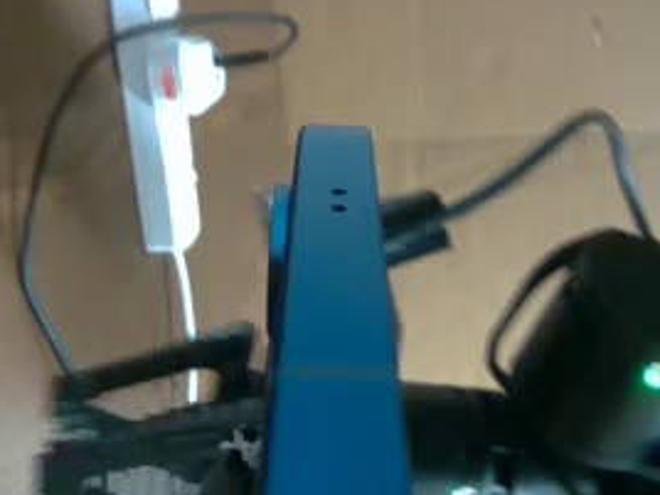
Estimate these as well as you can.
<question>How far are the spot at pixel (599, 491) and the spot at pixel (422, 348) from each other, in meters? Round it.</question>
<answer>0.74 m</answer>
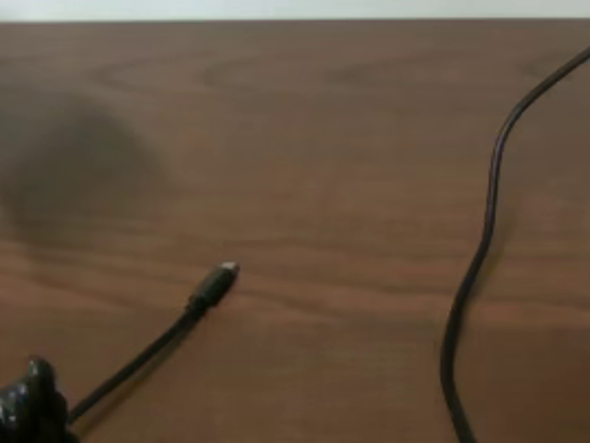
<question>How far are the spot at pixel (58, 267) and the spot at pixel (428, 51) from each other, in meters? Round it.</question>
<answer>0.31 m</answer>
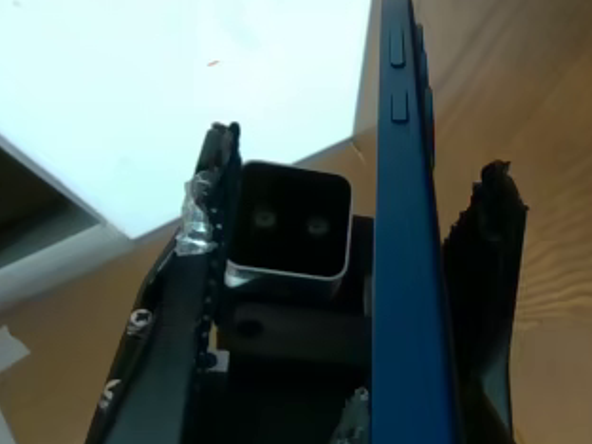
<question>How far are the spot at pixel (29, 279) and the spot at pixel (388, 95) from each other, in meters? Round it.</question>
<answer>0.79 m</answer>
